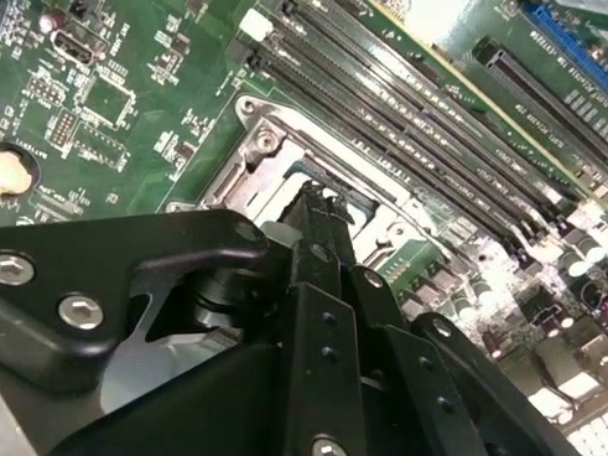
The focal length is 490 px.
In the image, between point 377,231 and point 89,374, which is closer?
point 89,374

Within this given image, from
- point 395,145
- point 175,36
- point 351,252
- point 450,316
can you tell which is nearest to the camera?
point 351,252

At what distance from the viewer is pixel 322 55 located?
17.8 centimetres

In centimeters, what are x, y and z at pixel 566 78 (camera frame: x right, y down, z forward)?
(9.7, -5.5, 18.7)

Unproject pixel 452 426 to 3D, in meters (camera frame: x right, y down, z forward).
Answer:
(0.024, 0.032, 0.078)

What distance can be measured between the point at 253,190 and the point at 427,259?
87 millimetres

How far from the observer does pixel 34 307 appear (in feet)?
0.213

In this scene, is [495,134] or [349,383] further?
[495,134]

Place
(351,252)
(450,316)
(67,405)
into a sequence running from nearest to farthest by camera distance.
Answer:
1. (67,405)
2. (351,252)
3. (450,316)

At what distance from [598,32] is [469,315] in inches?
5.26

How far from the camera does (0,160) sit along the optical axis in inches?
7.52

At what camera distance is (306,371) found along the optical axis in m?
0.076

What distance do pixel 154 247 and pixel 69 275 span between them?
19mm

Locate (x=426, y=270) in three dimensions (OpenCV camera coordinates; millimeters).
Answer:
(56, 20, 230)

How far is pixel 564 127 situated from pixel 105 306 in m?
0.176

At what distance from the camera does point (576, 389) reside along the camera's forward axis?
235 mm

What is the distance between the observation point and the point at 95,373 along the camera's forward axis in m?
0.068

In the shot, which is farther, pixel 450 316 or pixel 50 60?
pixel 450 316

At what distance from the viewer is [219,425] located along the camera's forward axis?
0.067 metres

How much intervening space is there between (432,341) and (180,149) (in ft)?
0.422

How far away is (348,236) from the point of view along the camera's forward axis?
0.478 feet

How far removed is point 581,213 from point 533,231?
0.063ft

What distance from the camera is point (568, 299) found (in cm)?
24.0
